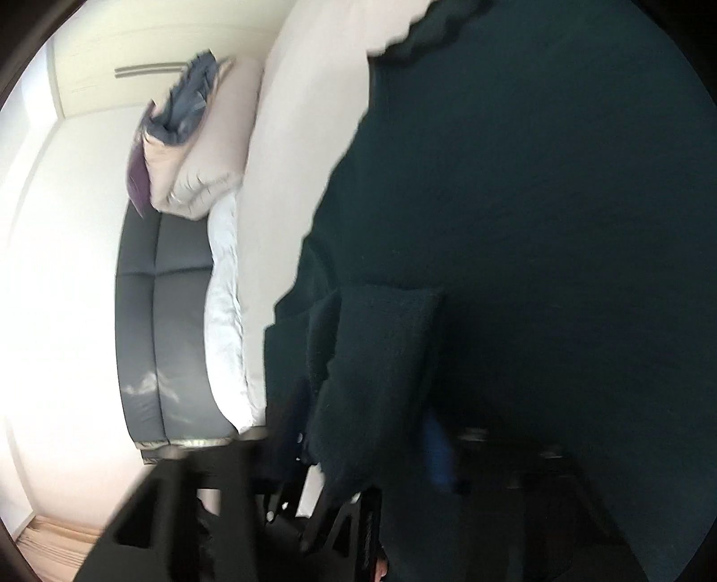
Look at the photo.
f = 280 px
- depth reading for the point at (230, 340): 33.4 in
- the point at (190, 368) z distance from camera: 41.8 in
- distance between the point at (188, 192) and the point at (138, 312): 24.7 in
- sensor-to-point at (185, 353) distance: 41.7 in
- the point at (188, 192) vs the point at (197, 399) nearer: the point at (188, 192)
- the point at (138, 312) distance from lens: 39.4 in
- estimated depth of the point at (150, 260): 41.2 in
